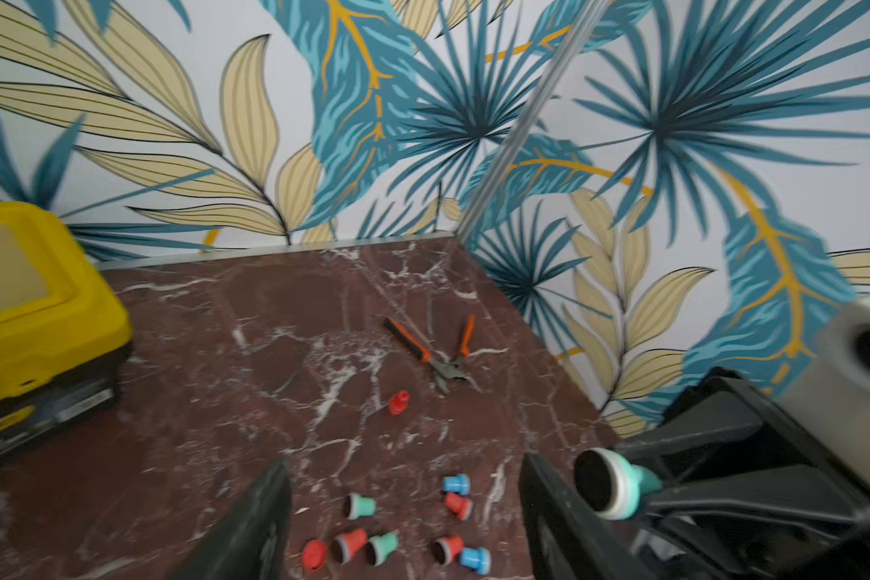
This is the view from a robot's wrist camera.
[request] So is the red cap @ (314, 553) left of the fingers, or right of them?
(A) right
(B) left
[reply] B
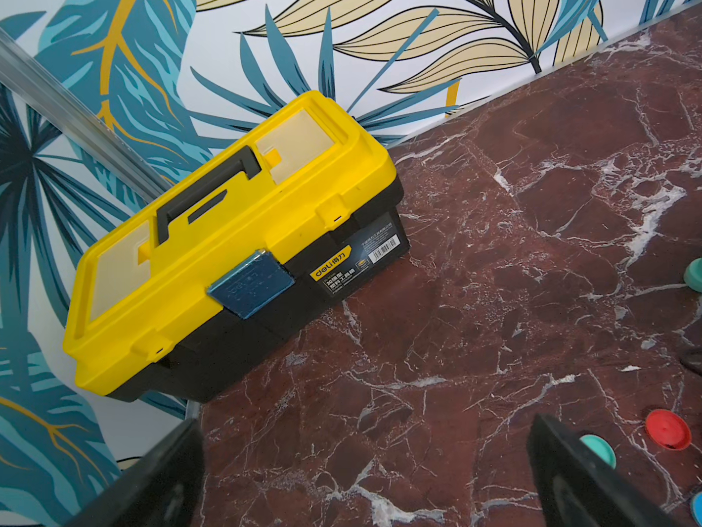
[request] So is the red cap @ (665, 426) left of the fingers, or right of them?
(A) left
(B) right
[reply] B
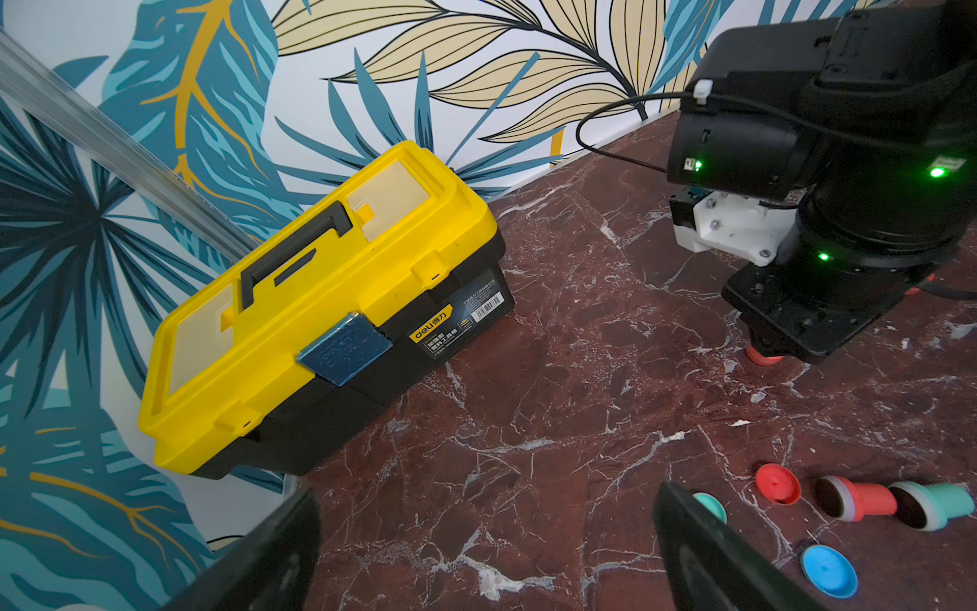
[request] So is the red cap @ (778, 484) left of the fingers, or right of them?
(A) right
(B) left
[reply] A
